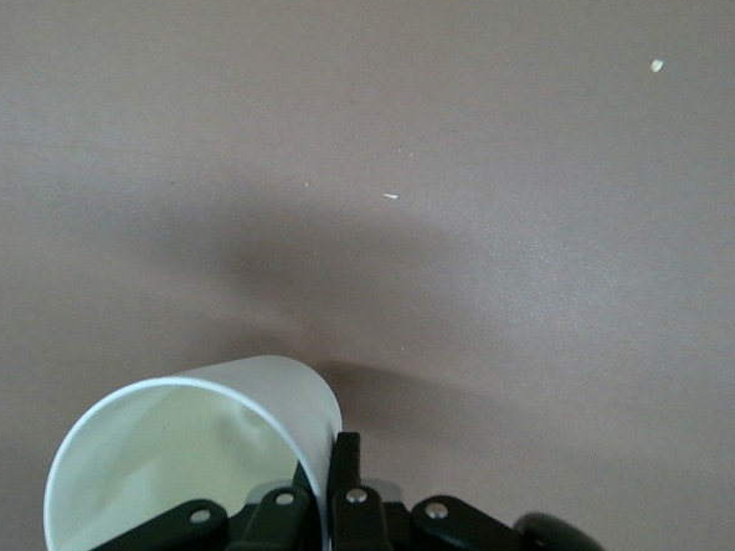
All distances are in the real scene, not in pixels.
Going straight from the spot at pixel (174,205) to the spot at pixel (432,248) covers 123 mm.
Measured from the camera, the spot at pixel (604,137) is 209 mm away.
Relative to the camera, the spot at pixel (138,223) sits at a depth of 228 mm.
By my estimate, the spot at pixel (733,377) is 208 mm from the camera.
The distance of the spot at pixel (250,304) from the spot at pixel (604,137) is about 175 mm.
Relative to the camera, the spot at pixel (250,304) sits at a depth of 225 mm.
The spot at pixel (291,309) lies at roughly 223 mm from the camera.
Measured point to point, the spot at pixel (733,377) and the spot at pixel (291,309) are 197 mm apart.
